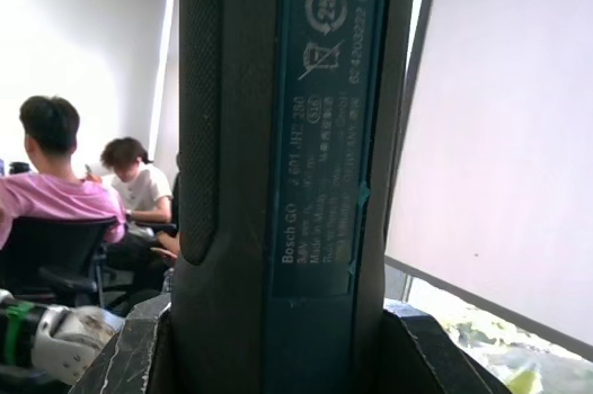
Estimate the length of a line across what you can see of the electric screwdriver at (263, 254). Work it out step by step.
Real size ≈ 3.2 cm
Opposite edges: (182, 252), (382, 258)
Size in the image = √((382 − 182)² + (258 − 252)²) = 200 px
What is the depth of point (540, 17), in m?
0.947
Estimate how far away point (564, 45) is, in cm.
89.8
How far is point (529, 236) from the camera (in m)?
0.953
